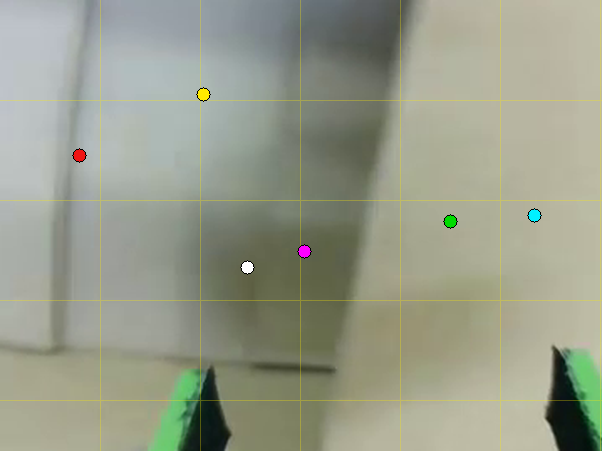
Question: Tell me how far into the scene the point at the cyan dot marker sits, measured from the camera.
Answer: 0.17 metres

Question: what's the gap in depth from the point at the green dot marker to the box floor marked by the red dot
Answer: 0.11 metres

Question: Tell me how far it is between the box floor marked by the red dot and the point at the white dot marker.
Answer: 0.10 metres

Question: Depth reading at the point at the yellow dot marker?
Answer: 0.27 metres

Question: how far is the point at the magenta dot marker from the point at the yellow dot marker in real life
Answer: 0.09 metres

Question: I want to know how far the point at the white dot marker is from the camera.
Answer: 0.29 metres

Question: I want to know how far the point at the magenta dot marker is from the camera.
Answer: 0.30 metres

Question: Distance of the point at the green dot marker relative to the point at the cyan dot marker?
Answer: 0.03 metres

